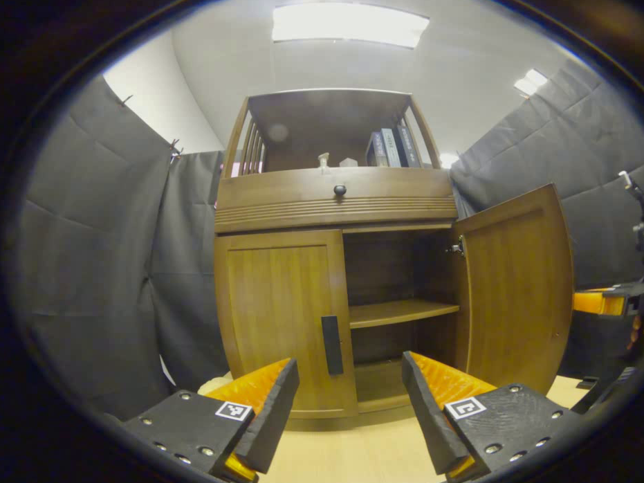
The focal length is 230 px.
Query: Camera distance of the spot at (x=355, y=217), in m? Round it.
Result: I'd say 0.49 metres.
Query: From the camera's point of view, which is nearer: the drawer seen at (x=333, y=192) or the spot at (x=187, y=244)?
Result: The drawer seen at (x=333, y=192) is closer to the camera.
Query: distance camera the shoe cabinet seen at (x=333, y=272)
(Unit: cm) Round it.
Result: Somewhere near 47 centimetres.
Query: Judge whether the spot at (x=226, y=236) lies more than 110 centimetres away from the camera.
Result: no
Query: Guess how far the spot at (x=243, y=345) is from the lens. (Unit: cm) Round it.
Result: Maybe 44 centimetres.
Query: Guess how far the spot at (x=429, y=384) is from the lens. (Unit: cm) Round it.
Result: Roughly 9 centimetres.
